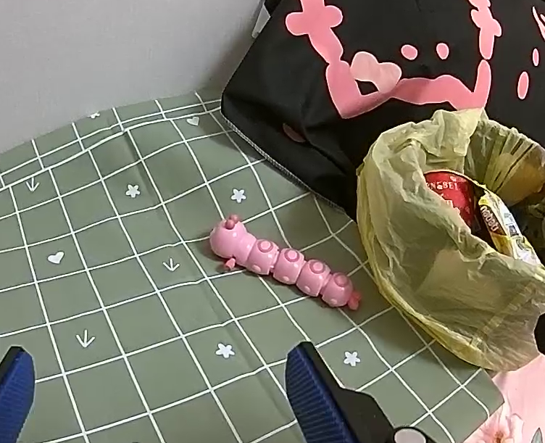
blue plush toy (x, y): not in frame
viewer distance to the pink caterpillar toy (meters): 0.391
sensor-to-spot at pixel (x=264, y=238) distance (meters): 0.434
